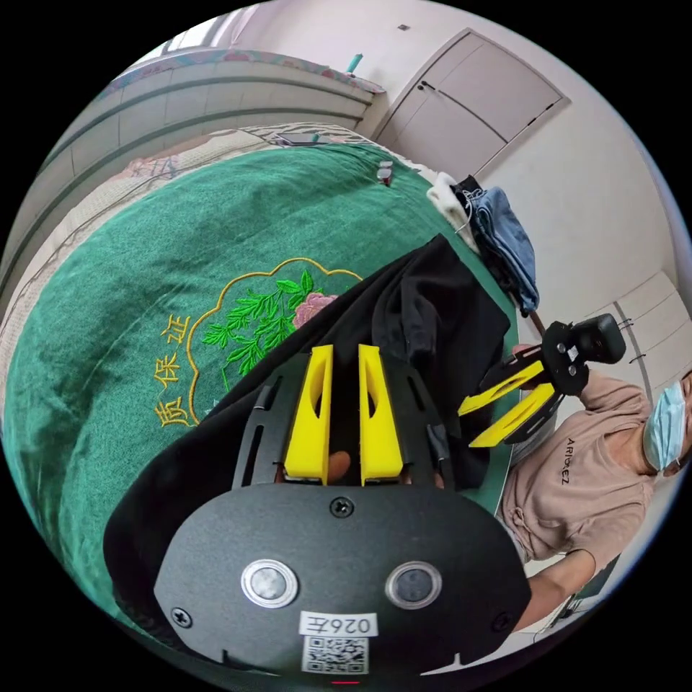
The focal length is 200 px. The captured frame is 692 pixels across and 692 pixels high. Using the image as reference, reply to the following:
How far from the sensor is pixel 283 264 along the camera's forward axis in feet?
0.782

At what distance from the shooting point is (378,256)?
313 millimetres

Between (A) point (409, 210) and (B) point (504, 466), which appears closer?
(B) point (504, 466)

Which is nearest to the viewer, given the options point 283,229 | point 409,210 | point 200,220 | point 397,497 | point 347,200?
point 397,497

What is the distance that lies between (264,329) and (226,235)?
0.145m

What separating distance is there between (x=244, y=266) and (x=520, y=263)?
809 millimetres

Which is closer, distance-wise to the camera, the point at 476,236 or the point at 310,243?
the point at 310,243

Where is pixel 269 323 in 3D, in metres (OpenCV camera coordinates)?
(-0.086, -0.032, 0.209)

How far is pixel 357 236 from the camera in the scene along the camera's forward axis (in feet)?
1.024

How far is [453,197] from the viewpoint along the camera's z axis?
47.9 cm

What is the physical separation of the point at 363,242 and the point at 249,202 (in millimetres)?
196

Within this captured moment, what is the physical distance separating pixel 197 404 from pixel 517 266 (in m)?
0.878

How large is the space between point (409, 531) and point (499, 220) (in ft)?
2.991

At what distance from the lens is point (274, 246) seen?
0.241 m

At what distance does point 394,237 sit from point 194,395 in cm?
41.1

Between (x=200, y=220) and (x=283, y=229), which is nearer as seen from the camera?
(x=200, y=220)

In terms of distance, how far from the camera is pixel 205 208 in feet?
0.642

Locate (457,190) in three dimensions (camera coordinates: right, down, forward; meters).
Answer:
(0.356, -0.528, 0.478)

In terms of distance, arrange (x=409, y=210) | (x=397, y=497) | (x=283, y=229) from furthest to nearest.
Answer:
(x=409, y=210)
(x=283, y=229)
(x=397, y=497)

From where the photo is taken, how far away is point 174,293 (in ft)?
0.551

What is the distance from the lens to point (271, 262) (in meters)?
0.232

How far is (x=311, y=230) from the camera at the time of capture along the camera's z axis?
0.275 meters

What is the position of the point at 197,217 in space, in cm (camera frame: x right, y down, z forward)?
(-20.0, -18.0, 18.8)
